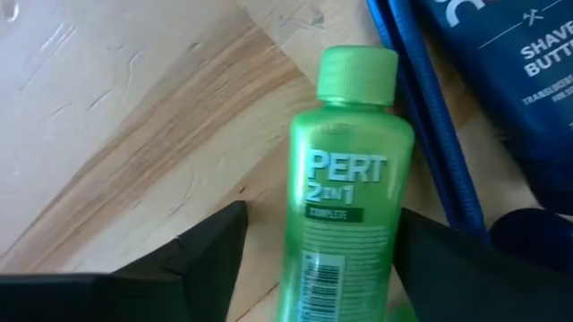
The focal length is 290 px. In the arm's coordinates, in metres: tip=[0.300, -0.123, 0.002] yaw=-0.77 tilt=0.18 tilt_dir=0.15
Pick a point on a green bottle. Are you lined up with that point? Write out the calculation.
Green bottle: at (349, 197)
Where the gripper would land: (315, 214)
Gap right in the picture ≈ 0.002 m
Gap up in the picture ≈ 0.016 m
Picture right, in the arm's axes = (cos(yaw), sin(yaw)) = (cos(-0.77), sin(-0.77)) = (0.718, -0.696)
Picture up, in the arm's axes = (-sin(yaw), cos(yaw)) = (0.696, 0.718)
Move = gap right * picture right + gap up * picture up = 0.002 * (0.718, -0.696) + 0.016 * (0.696, 0.718) = (0.013, 0.010) m
Target = tip + move = (0.300, -0.123) + (0.013, 0.010) = (0.313, -0.113) m
Length of the move = sqrt(0.013^2 + 0.010^2) = 0.016 m
Lined up (within 0.02 m)? 0.016 < 0.02, so yes
